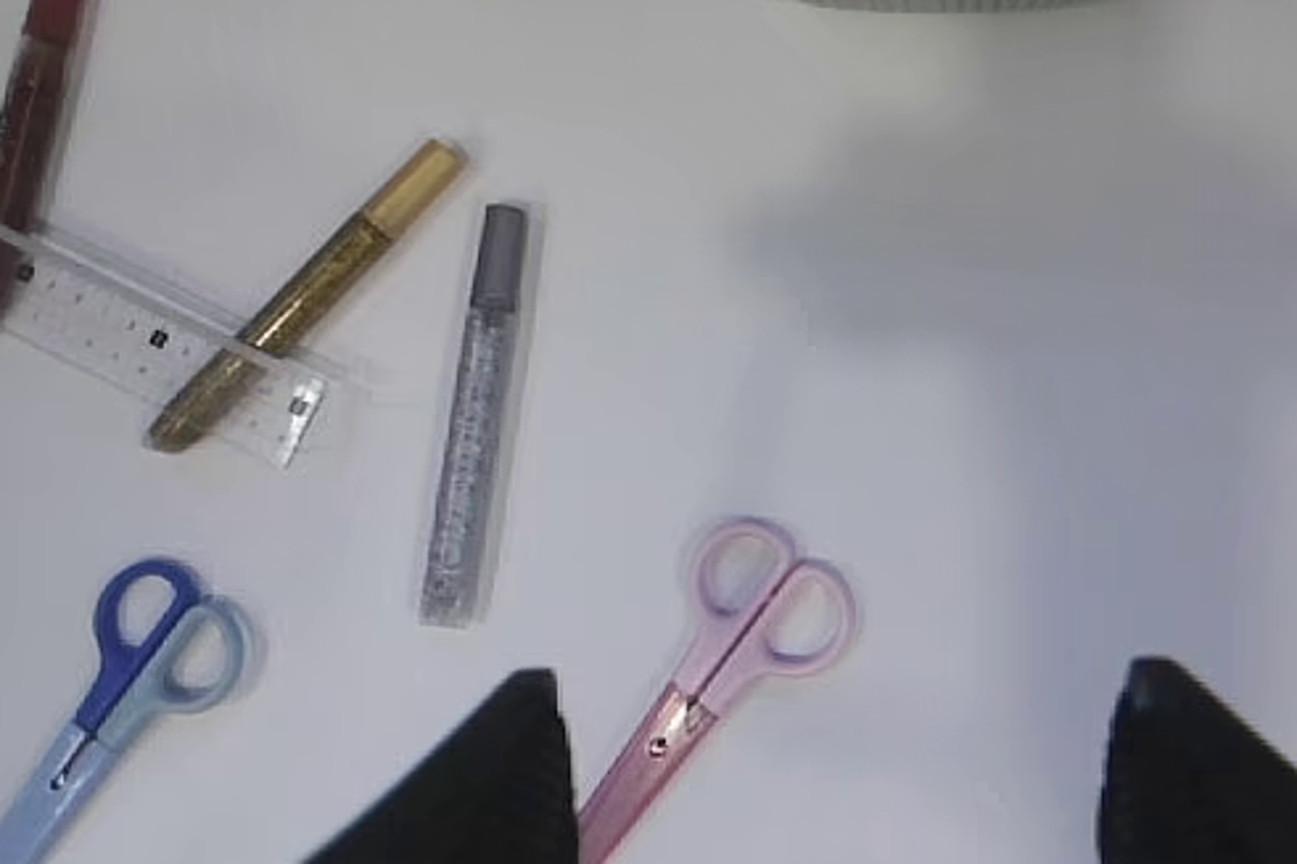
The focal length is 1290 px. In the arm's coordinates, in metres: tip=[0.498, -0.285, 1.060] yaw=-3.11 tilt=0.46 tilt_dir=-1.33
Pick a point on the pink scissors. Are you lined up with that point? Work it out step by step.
Pink scissors: at (722, 690)
Where the gripper would land: (907, 531)
Offset right in the image ≈ -0.055 m
Offset up in the image ≈ -0.046 m
Image right, in the arm's axes = (cos(yaw), sin(yaw)) = (cos(-3.11), sin(-3.11)) = (-1.000, -0.032)
Image up, in the arm's axes = (-sin(yaw), cos(yaw)) = (0.032, -1.000)
Move = offset right × image right + offset up × image up = -0.055 × (-1.000, -0.032) + (-0.046) × (0.032, -1.000) = (0.054, 0.048) m
New position = tip + move = (0.498, -0.285) + (0.054, 0.048) = (0.552, -0.237) m
Length of the move = √(0.054² + 0.048²) = 0.072 m
Lined up (within 0.02 m)? 0.072 ≥ 0.02, so no
